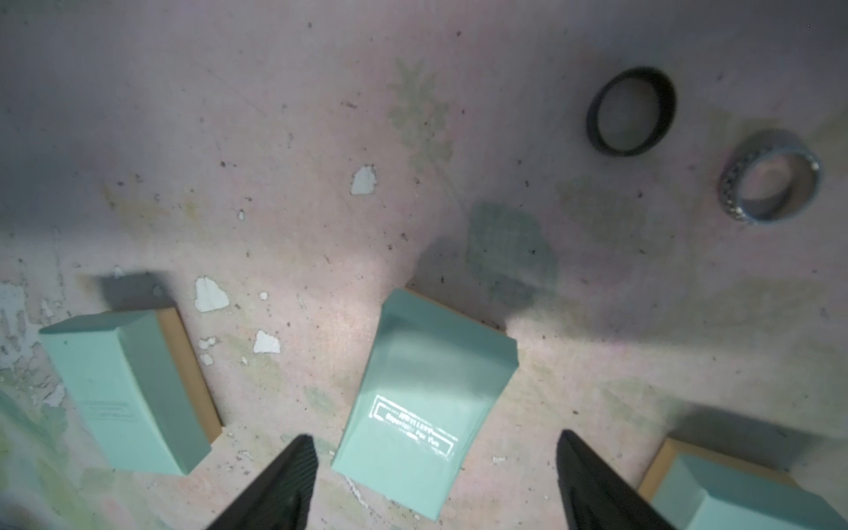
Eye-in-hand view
If the hand keeps moving straight where it points, how far until the fingertips are level with the box at [122, 357] (centimeters)?
Answer:
Roughly 4.0 centimetres.
Need to know: does aligning with the box at [122, 357] require a leftward move of the jaws? Return a boolean.
Answer:
True
